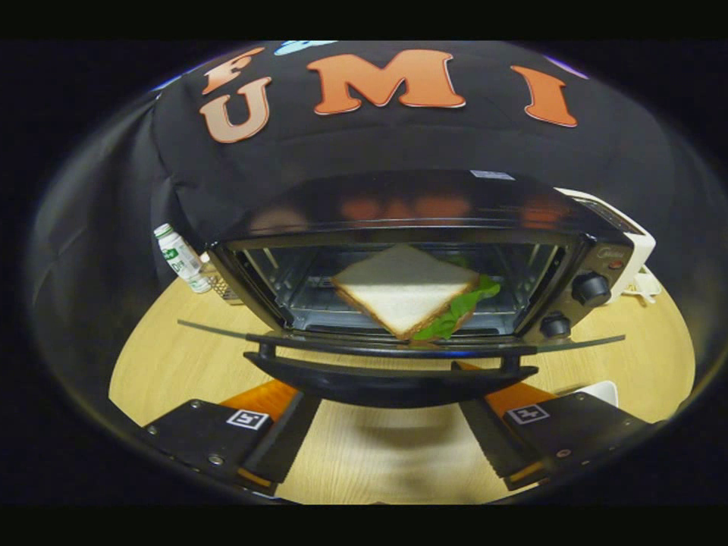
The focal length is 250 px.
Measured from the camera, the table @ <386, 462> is 17.0 centimeters away.
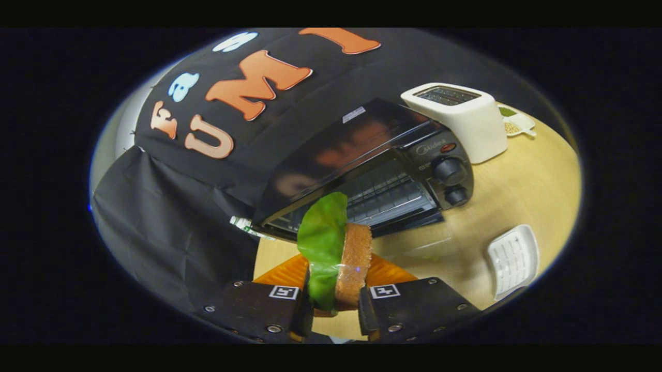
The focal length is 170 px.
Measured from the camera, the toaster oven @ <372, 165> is 15.9 centimeters away.
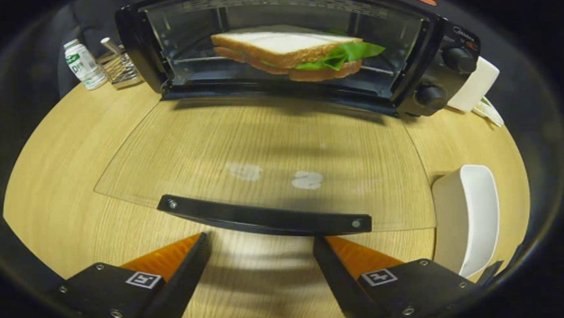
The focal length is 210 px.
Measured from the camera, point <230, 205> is 16.1 centimeters away.
